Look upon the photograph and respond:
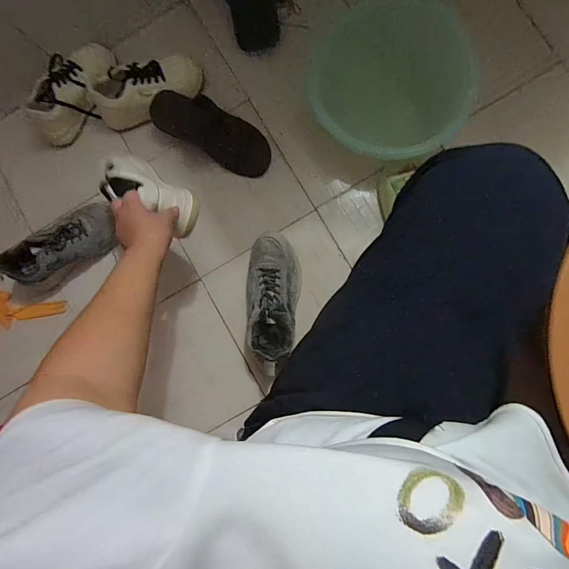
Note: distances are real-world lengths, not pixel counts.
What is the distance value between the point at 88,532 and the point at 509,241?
15.00 inches

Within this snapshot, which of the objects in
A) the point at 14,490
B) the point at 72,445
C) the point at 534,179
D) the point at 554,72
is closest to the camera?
the point at 14,490

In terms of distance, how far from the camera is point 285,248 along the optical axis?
712 mm

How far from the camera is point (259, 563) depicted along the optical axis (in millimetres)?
150

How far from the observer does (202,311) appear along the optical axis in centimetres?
77.7

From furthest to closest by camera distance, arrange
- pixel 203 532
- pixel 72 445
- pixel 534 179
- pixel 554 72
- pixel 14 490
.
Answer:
pixel 554 72
pixel 534 179
pixel 72 445
pixel 14 490
pixel 203 532

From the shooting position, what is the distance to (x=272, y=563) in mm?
151

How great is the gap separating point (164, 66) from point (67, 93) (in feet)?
0.729

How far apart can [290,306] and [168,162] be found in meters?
0.458

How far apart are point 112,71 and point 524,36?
0.904m

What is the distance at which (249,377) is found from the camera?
755 millimetres

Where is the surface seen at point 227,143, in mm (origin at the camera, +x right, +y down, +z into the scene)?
(-124, -306, 739)

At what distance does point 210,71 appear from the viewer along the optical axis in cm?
79.5

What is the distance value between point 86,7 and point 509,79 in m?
0.972

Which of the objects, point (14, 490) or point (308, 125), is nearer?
point (14, 490)

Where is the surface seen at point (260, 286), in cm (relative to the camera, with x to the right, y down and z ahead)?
(-4.8, 0.3, 68.8)

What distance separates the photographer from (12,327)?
0.830 meters

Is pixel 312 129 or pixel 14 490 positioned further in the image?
pixel 312 129

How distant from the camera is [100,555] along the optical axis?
155 mm

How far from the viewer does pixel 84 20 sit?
0.776 metres

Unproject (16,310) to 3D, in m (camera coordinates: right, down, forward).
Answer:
(-0.638, 0.062, 0.814)

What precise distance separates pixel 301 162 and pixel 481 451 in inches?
26.02

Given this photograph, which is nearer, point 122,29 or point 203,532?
point 203,532
